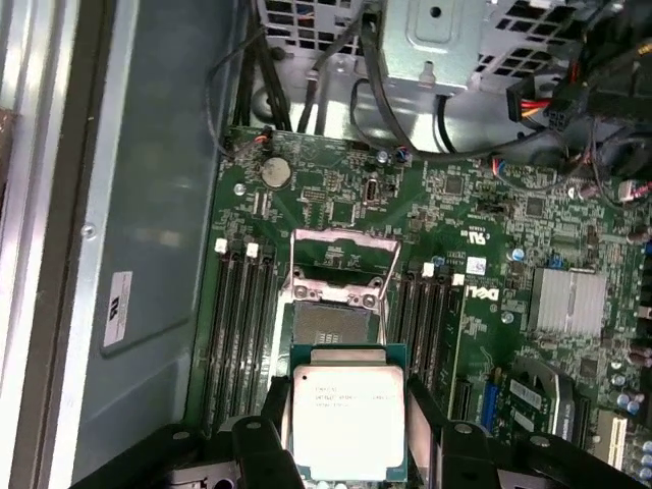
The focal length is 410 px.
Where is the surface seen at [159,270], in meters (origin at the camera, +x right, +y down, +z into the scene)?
(-0.083, 0.009, 0.203)

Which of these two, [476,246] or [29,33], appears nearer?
[476,246]

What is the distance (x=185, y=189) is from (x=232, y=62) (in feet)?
0.35

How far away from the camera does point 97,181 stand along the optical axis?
0.13 m

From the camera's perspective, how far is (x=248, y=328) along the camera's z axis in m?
0.27

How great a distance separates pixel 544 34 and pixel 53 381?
29.2 cm

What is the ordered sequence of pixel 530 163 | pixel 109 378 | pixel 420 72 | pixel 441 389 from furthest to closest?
pixel 530 163
pixel 441 389
pixel 420 72
pixel 109 378

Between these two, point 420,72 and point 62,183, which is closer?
point 62,183

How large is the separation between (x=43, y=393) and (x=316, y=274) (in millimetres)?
175

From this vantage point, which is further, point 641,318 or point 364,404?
point 641,318

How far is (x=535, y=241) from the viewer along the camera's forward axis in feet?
0.91

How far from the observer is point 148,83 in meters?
0.15

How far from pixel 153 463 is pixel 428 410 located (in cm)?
7.7

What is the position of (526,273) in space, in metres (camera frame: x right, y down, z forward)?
(0.140, 0.015, 0.278)

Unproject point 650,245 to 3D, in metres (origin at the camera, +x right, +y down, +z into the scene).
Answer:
(0.226, -0.005, 0.277)

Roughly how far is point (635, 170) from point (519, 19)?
0.462ft

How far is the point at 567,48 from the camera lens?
206 mm

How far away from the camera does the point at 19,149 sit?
0.987ft

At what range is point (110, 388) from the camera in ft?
0.55

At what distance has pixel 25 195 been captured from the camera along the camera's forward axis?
11.86 inches

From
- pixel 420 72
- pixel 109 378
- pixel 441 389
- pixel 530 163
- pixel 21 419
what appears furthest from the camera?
pixel 530 163

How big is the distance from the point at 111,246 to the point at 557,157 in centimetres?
28.6

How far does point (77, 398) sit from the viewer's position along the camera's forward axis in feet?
0.42
